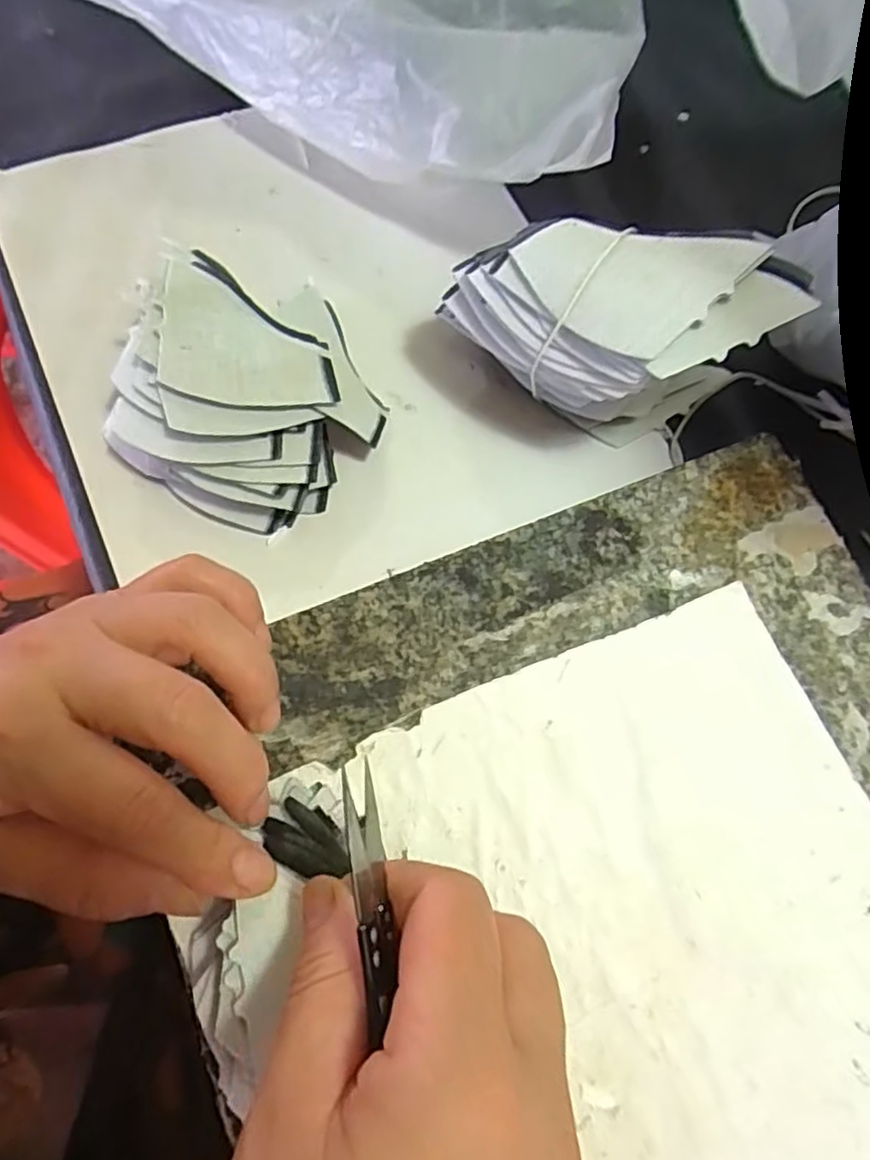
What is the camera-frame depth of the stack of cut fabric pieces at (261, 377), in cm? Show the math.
Edges: (118, 357), (377, 444)
Real span across the line of sight ≈ 12.4 cm
Apparent span = sqrt((377 - 118)^2 + (444 - 357)^2) = 273 px
Focal length ≈ 660 px
Depth = focal length * real span / apparent span = 660 * 12.4 / 273 = 30.0 cm
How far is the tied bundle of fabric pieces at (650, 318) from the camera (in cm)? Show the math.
Edges: (438, 305), (818, 305)
Real span across the line of sight ≈ 16.4 cm
Apparent span = 818 - 438 = 380 px
Depth = focal length * real span / apparent span = 660 * 16.4 / 380 = 28.5 cm
